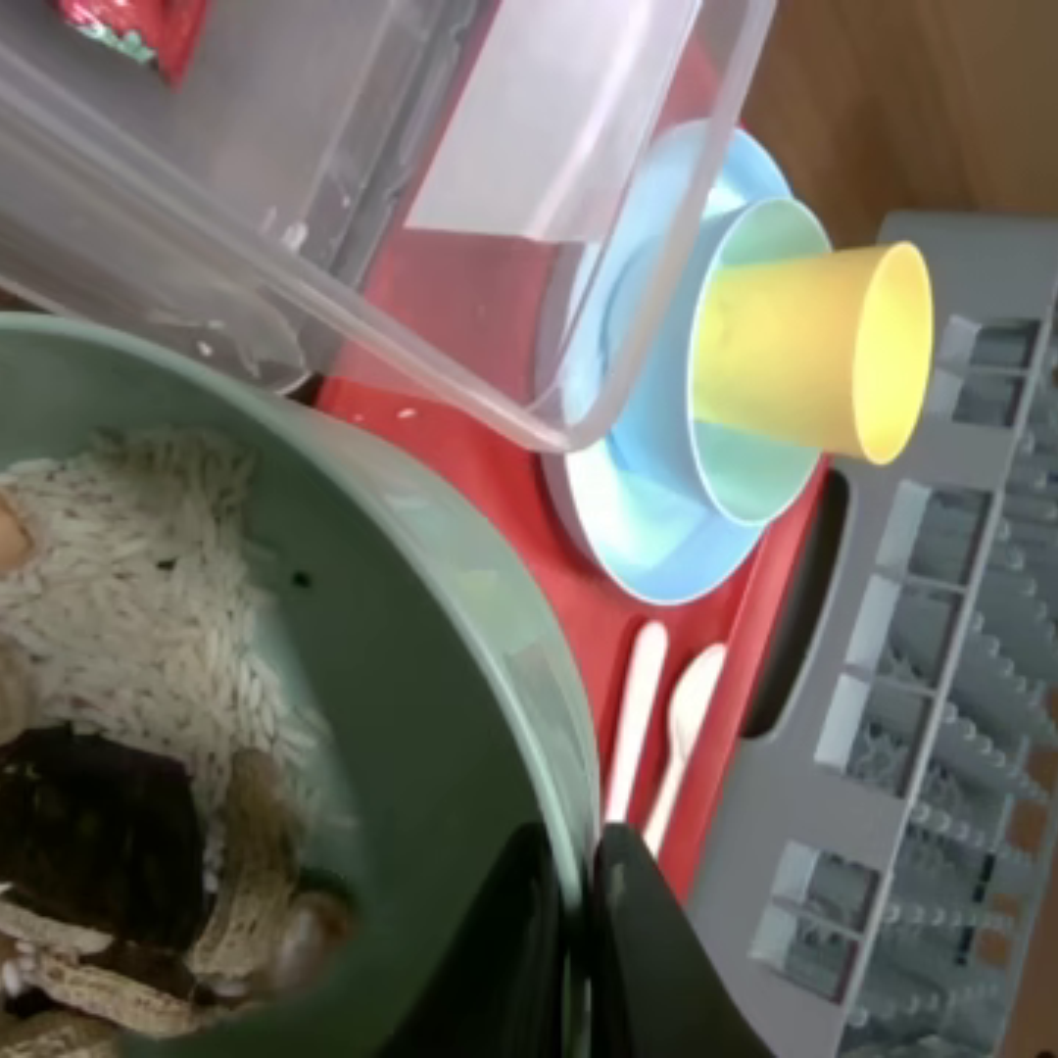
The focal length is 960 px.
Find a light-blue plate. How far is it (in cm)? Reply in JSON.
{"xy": [656, 539], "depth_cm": 39.2}
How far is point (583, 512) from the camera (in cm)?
35.0
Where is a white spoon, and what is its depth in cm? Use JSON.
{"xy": [695, 686], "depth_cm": 43.6}
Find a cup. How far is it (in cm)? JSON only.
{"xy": [812, 354], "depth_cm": 31.5}
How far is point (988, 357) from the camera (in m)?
0.485
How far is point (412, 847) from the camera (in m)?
0.125
